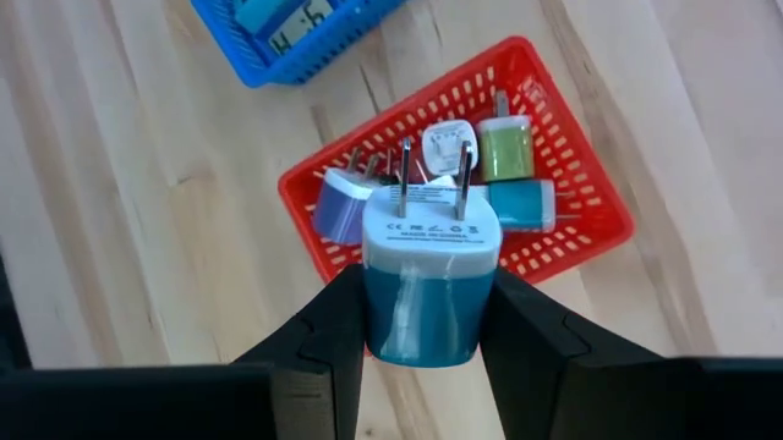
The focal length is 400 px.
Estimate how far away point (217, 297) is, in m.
0.30
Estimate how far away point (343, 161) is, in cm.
23.0
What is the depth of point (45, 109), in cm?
33.6
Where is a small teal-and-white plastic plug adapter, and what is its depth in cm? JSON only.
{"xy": [430, 275], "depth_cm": 8.0}
